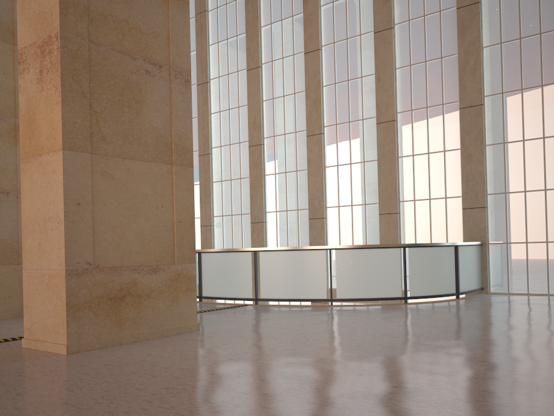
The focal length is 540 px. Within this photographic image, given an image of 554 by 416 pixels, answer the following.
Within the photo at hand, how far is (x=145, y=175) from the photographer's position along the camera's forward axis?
1086 centimetres

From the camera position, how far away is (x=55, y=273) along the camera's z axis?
375 inches

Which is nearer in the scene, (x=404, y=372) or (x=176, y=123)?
(x=404, y=372)

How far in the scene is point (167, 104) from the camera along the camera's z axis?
11.4 meters

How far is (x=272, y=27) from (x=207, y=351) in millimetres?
18818

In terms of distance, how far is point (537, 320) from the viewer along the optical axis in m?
11.5

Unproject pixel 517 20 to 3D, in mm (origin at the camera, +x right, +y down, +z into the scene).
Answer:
(7950, -6168, 18093)

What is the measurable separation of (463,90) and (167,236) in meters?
12.6

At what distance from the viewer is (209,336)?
35.3ft

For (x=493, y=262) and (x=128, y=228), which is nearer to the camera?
(x=128, y=228)

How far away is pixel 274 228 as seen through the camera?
24154mm

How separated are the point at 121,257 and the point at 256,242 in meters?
14.4

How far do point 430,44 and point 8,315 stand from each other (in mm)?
16534

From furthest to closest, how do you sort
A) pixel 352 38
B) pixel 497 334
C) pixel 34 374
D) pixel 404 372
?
pixel 352 38 > pixel 497 334 > pixel 34 374 > pixel 404 372

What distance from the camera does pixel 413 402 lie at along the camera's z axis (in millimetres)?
5713

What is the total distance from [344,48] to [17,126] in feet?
41.8

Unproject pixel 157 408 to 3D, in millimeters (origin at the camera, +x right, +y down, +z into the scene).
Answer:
(-1310, 2192, 5812)

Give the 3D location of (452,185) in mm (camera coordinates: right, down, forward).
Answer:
(6237, -812, 19166)

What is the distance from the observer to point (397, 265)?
51.4 feet

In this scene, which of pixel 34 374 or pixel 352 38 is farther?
pixel 352 38

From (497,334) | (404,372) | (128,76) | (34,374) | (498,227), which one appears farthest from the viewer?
(498,227)

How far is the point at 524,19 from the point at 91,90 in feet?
47.6

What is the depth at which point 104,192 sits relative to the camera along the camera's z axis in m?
10.1
